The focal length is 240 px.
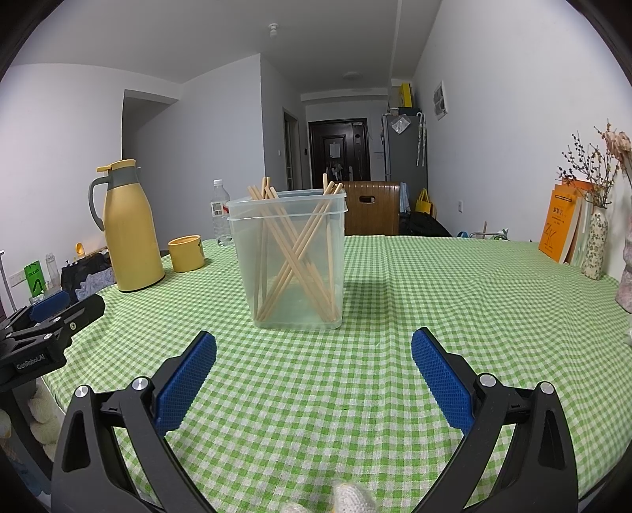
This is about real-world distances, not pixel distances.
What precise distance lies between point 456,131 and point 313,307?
207.9 cm

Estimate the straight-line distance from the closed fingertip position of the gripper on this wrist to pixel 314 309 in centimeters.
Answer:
18.7

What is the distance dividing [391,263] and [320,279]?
11.67 inches

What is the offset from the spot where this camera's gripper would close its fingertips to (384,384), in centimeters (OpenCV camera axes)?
(6.9, 8.7, 8.6)

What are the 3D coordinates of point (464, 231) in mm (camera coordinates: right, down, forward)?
(1181, -236, 1652)

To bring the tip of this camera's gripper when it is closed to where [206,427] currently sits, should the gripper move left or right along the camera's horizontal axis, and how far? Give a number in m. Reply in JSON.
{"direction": "left", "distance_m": 0.101}

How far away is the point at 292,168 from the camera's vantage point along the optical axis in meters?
3.902

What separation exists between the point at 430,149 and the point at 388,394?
9.963 feet

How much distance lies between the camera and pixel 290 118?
353.9 centimetres

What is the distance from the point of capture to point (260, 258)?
0.294 meters

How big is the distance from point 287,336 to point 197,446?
189 millimetres

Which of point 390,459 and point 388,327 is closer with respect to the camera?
point 390,459

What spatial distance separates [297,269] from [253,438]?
0.644 ft

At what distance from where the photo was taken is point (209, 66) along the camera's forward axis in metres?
2.237

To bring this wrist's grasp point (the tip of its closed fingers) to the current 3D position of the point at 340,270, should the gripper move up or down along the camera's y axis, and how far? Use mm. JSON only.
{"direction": "up", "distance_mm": 25}

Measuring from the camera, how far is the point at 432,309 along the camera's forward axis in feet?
1.123

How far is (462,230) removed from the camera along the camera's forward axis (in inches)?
67.03

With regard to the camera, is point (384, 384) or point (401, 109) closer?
point (384, 384)

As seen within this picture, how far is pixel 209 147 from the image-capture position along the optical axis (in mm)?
2746

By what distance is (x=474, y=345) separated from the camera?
0.246m

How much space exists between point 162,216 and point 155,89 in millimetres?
1984

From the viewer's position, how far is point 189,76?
2.361 meters

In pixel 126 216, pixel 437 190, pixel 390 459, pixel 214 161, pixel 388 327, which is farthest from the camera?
pixel 214 161

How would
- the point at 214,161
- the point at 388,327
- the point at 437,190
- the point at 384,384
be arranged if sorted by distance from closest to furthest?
1. the point at 384,384
2. the point at 388,327
3. the point at 437,190
4. the point at 214,161

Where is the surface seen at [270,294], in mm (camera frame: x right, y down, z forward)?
(-57, 43, 312)

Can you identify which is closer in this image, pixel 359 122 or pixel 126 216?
pixel 126 216

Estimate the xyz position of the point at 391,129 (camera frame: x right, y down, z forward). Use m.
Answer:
(0.983, -1.692, 2.682)
